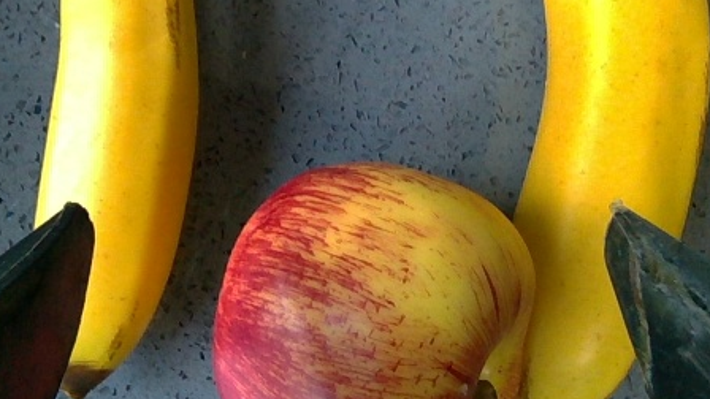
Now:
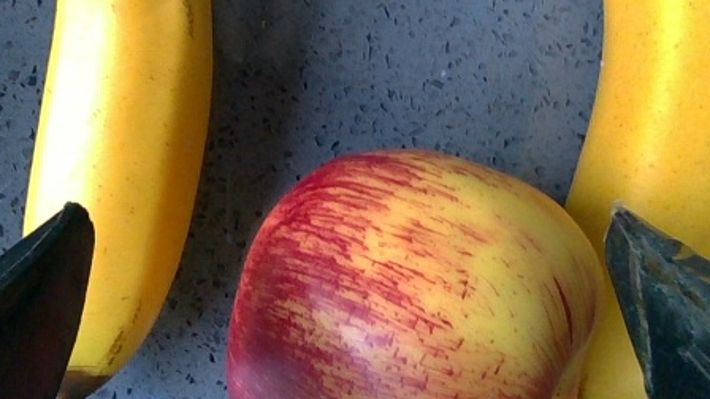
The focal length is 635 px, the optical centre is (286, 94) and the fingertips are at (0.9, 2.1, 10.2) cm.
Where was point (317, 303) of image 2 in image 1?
[285, 292]
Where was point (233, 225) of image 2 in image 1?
[220, 235]
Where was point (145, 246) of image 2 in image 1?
[140, 253]
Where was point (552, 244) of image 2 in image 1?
[482, 238]
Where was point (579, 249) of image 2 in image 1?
[508, 242]
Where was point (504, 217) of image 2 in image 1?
[442, 216]
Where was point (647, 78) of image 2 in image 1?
[579, 95]
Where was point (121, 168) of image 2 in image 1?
[118, 184]
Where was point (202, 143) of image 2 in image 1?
[190, 162]
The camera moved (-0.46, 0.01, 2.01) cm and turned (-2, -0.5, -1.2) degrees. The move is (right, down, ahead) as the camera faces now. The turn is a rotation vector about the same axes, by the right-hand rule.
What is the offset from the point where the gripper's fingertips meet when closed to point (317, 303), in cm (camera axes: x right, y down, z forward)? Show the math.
Same point in image 1: (285, 292)
Lens distortion: small
Corrected for the turn = (285, 292) rotated by (2, 0.5, 1.2) degrees = (287, 268)
Disparity in y = 268 − 303 = -35 px
Pixels from centre = 268 − 94 = 174 px
Depth = (focal length × move down − pixels from centre × move ahead) ÷ disparity = (635 × 0.01 − 174 × 2.01) ÷ (-35) = (6.35 − 349.74) ÷ (-35) = -343.39 ÷ (-35) = 9.8 cm
Right of the camera = (x − centre x) × depth ÷ focal length = (317 − 286) × 9.8 ÷ 635 = 0.5 cm
Down from the camera = (y − centre y) × depth ÷ focal length = (303 − 94) × 9.8 ÷ 635 = 3.2 cm
From the fingertips = (right, down, depth) − fingertips = (0.5, 3.2, 9.8) − (0.9, 2.1, 10.2) = (-0.4, 1.1, -0.4) cm
Is that point where the fingertips would close? yes
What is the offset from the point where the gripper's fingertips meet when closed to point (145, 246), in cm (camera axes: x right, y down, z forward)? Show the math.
Same point in image 1: (140, 253)
Lens distortion: small
Corrected for the turn = (140, 253) rotated by (2, 0.5, 1.2) degrees = (144, 226)
Disparity in y = 226 − 246 = -20 px
Pixels from centre = 226 − 94 = 132 px
Depth = (focal length × move down − pixels from centre × move ahead) ÷ disparity = (635 × 0.01 − 132 × 2.01) ÷ (-20) = (6.35 − 265.32) ÷ (-20) = -258.97 ÷ (-20) = 12.9 cm
Right of the camera = (x − centre x) × depth ÷ focal length = (145 − 286) × 12.9 ÷ 635 = -2.9 cm
Down from the camera = (y − centre y) × depth ÷ focal length = (246 − 94) × 12.9 ÷ 635 = 3.1 cm
From the fingertips = (right, down, depth) − fingertips = (-2.9, 3.1, 12.9) − (0.9, 2.1, 10.2) = (-3.8, 1.0, 2.7) cm
Is that point where the fingertips would close? no
